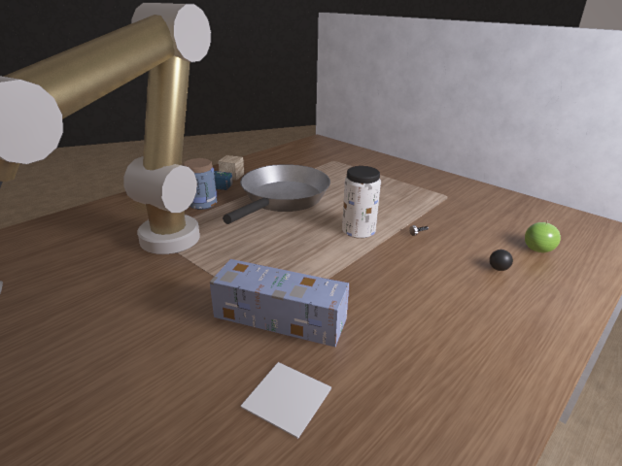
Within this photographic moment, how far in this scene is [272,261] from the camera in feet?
2.885

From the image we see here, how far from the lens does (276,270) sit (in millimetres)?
723

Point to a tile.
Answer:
(287, 399)

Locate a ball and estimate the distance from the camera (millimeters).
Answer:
(501, 259), 841 millimeters

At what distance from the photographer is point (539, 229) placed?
902mm

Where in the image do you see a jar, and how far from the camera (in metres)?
[361,201], 0.915 metres

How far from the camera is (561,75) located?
104.5cm

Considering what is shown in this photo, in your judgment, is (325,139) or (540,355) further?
(325,139)

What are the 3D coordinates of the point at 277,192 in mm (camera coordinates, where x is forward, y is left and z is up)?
(1168, 92, 110)

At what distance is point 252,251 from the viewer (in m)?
0.910

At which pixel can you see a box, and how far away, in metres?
(281, 301), 0.663 metres

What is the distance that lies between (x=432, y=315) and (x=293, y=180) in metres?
0.633

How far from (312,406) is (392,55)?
3.700 feet

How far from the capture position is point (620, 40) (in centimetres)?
94.5

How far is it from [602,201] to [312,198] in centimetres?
73.4

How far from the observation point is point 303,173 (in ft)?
4.037

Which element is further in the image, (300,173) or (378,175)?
(300,173)

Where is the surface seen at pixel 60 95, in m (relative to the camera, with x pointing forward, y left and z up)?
(0.563, 0.330, 0.181)

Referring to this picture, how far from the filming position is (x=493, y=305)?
770 mm

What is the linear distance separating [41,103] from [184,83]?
0.339 meters

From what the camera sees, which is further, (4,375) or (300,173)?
(300,173)
